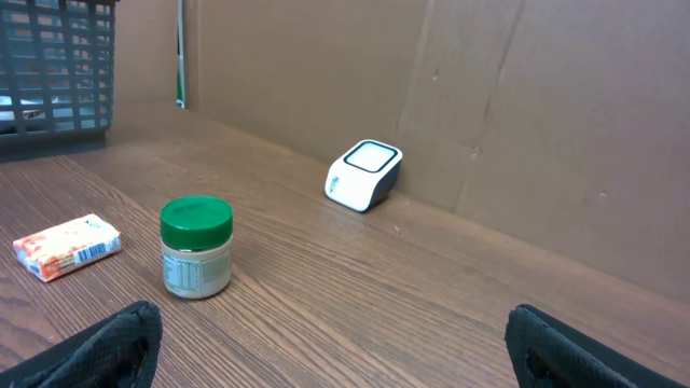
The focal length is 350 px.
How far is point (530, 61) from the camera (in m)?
0.51
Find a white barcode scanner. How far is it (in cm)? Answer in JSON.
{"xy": [362, 172], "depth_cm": 56.9}
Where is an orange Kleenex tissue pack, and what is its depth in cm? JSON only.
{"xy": [72, 244], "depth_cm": 35.4}
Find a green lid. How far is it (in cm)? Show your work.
Pixel: (195, 216)
Opposite edges: (161, 223), (232, 223)
Size in the image = 232 - 161 = 71 px
True size ≈ 6.2 cm
Depth = focal length × true size / size in the image = 350 × 6.2 / 71 = 30.6 cm
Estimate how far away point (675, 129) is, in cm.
44.4
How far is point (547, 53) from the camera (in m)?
0.50
